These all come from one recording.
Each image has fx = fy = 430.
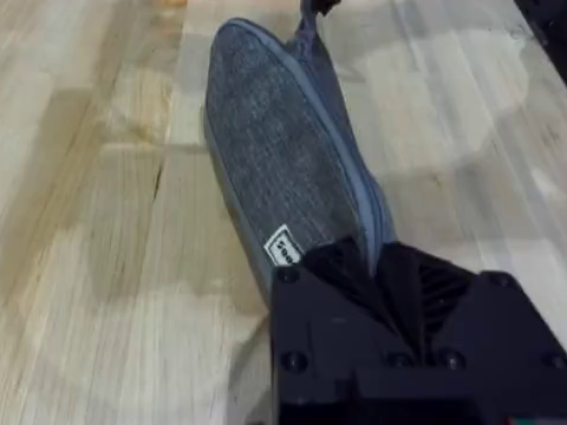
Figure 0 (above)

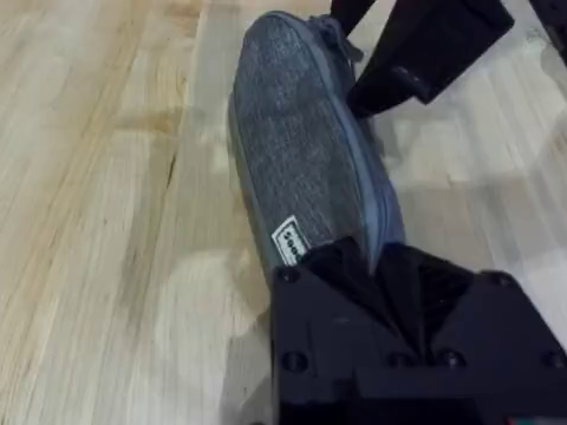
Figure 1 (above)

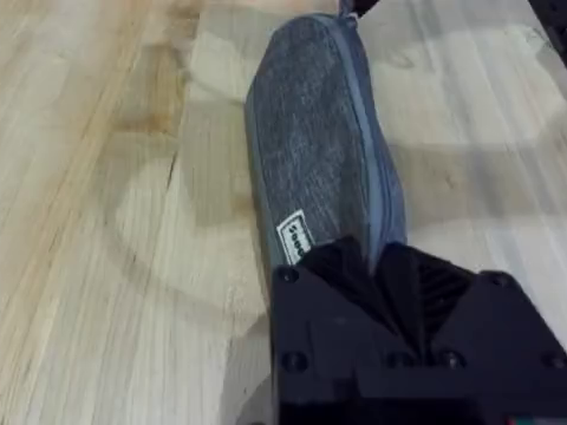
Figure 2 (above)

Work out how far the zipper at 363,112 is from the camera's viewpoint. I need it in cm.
22.2 cm.

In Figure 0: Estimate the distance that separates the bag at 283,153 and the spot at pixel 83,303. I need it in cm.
14.3 cm.

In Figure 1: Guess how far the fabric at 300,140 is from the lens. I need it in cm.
23.5 cm.

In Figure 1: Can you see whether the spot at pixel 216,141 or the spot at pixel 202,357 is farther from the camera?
The spot at pixel 216,141.

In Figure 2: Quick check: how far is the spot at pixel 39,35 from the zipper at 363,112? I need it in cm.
29.1 cm.

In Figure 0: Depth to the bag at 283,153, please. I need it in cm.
22.1 cm.

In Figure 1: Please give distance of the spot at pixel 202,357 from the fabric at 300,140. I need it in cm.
12.9 cm.

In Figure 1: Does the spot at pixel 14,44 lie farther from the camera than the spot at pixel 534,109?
No.

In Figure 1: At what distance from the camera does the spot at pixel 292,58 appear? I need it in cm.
26.1 cm.

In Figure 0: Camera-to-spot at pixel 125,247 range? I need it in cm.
26.5 cm.

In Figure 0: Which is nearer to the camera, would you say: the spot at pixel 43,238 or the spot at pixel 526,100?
The spot at pixel 43,238.

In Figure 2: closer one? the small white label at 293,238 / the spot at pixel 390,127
The small white label at 293,238.

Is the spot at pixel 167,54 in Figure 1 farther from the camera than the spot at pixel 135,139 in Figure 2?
Yes.

